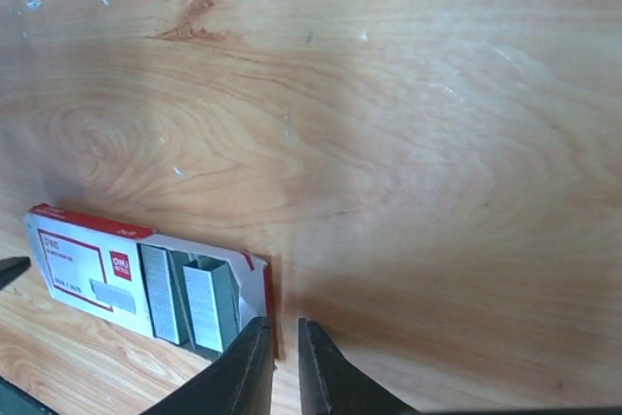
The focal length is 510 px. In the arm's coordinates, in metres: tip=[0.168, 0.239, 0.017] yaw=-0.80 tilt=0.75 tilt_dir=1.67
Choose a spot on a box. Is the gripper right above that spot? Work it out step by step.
Box: at (175, 289)
Spot straight below the gripper: (287, 318)
Error right in the image ≈ -0.039 m
Error up in the image ≈ 0.003 m
Image right, in the arm's axes = (cos(yaw), sin(yaw)) = (cos(-0.80), sin(-0.80)) = (0.697, -0.717)
Image up, in the arm's axes = (-sin(yaw), cos(yaw)) = (0.717, 0.697)
Move = error right × image right + error up × image up = -0.039 × (0.697, -0.717) + 0.003 × (0.717, 0.697) = (-0.025, 0.030) m
New position = tip + move = (0.168, 0.239) + (-0.025, 0.030) = (0.143, 0.269) m
Distance to move = √((-0.025)² + 0.030²) = 0.039 m
Lined up (within 0.02 m)? 0.039 ≥ 0.02, so no
